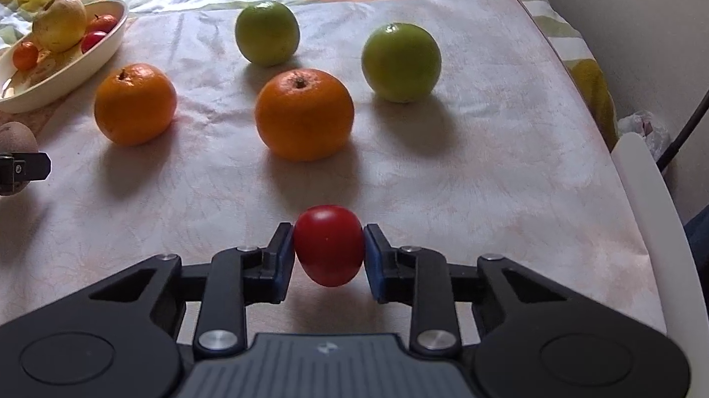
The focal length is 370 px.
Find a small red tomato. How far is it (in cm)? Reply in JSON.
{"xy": [329, 252], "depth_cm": 12.7}
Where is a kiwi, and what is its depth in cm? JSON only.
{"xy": [12, 137], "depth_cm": 18.8}
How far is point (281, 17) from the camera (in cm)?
27.4
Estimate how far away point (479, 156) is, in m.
0.216
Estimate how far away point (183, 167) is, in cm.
22.5
